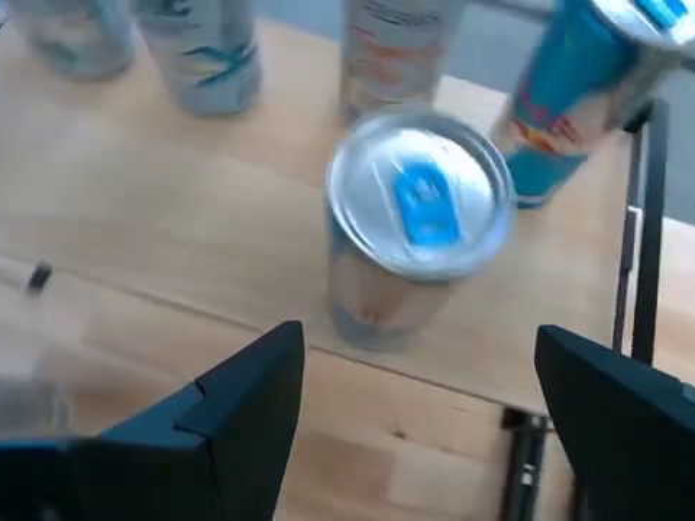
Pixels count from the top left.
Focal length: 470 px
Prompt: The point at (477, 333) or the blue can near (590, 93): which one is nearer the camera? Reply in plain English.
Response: Of the point at (477, 333) and the blue can near (590, 93), the lower depth value goes to the blue can near (590, 93).

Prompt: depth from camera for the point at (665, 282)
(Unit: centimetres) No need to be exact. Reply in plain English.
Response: The depth of the point at (665, 282) is 42 cm.

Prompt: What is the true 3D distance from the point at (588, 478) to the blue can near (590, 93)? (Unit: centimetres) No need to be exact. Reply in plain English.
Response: The distance separating the point at (588, 478) and the blue can near (590, 93) is roughly 16 cm.

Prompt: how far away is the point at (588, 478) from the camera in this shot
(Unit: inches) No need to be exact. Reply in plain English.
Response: Measured from the camera, the point at (588, 478) is 3 in away.

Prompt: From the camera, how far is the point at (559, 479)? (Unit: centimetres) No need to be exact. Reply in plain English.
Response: The camera is separated from the point at (559, 479) by 24 cm.

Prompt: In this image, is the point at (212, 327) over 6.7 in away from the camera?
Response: yes

